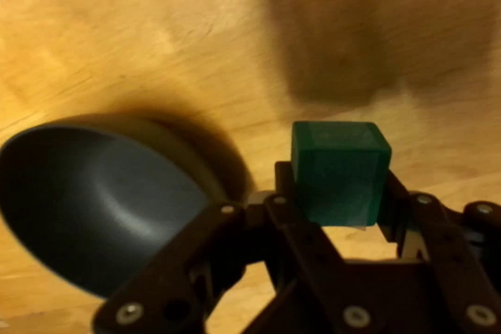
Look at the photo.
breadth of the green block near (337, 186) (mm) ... 38
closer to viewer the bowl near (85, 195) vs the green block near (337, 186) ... green block
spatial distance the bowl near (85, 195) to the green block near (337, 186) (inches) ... 10
